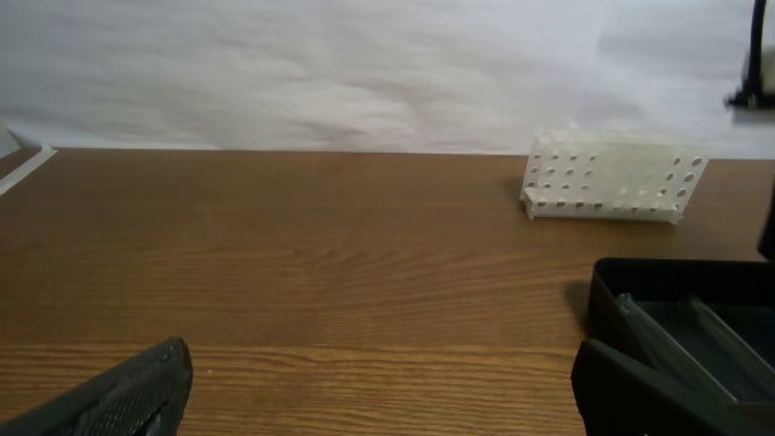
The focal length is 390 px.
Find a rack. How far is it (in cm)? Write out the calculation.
Position in the image: (612, 178)
Edge pixels: (526, 171), (699, 179)
Size in pixels = sqrt((699 - 526)^2 + (179 - 171)^2) = 173 px
True size ≈ 19.0 cm
Distance = focal length * true size / size in pixels = 390 * 19.0 / 173 = 42.8 cm
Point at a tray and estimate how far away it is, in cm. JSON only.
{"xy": [678, 317], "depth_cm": 32.8}
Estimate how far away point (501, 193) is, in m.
0.523
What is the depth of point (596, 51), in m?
0.548
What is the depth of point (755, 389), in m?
0.274
